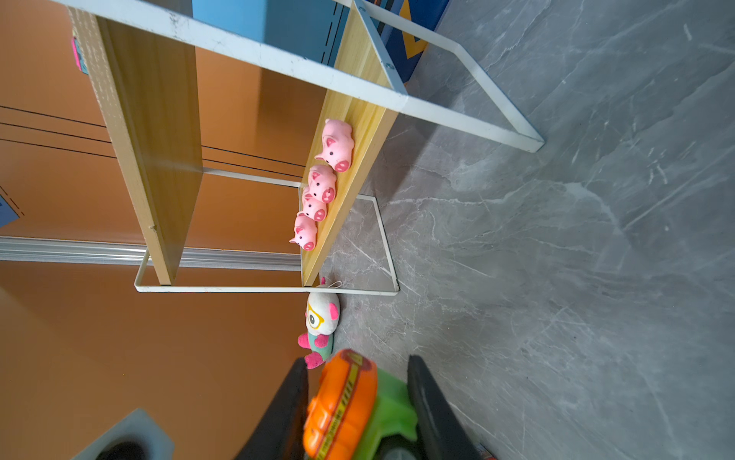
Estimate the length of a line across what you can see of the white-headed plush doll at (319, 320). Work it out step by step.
Real span: about 19.1 cm
Edges: (309, 368), (326, 292)
Span in pixels = sqrt((326 - 309)^2 + (368 - 292)^2) = 78 px
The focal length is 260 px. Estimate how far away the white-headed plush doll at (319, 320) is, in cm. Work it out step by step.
Depth = focal length * real span / span in pixels = 260 * 19.1 / 78 = 63.7 cm
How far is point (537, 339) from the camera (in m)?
0.230
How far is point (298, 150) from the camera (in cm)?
60.3
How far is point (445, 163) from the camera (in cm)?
36.4
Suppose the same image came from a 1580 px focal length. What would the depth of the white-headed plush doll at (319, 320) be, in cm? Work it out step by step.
Depth = focal length * real span / span in pixels = 1580 * 19.1 / 78 = 386.9 cm
